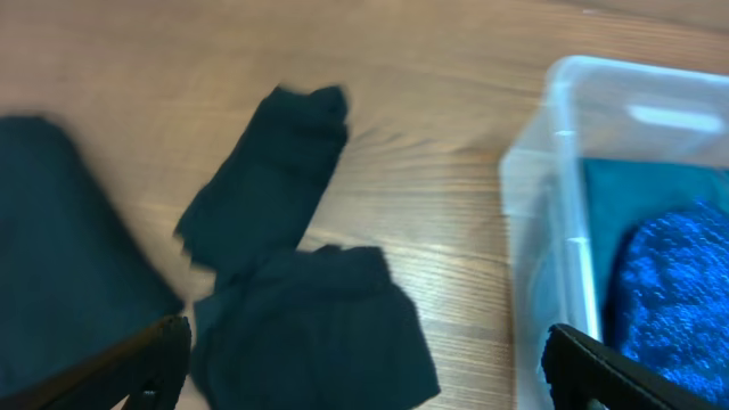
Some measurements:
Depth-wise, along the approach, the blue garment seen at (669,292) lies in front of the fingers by 165 mm.
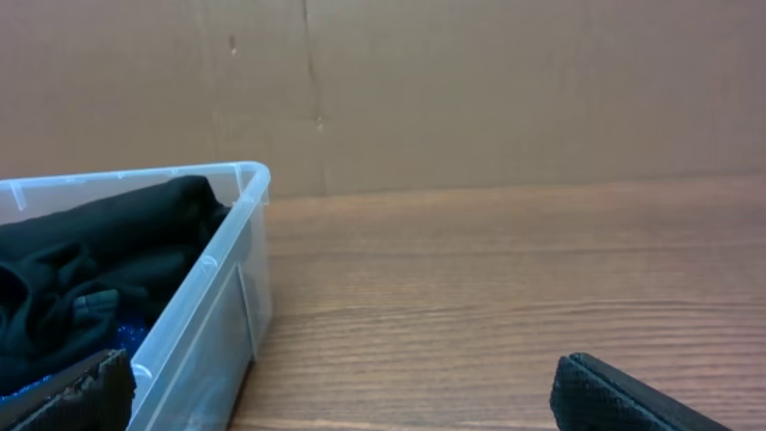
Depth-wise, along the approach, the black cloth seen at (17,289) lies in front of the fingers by 101 mm.
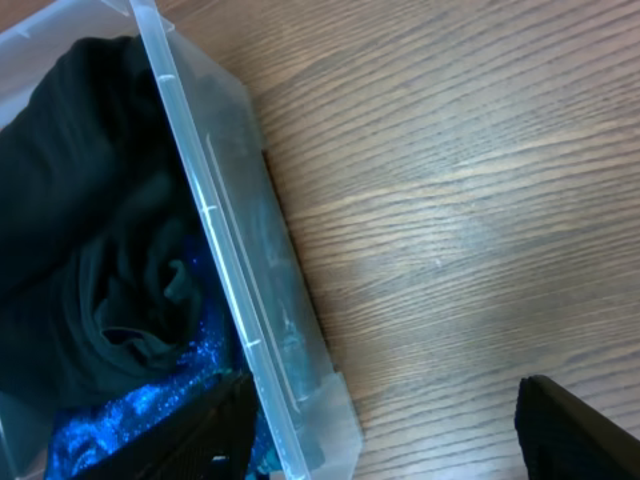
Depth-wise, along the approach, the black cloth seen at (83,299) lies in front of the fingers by 138 mm.
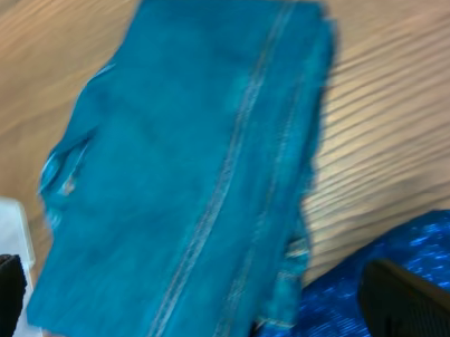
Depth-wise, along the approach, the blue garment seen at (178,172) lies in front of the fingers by 184 mm.
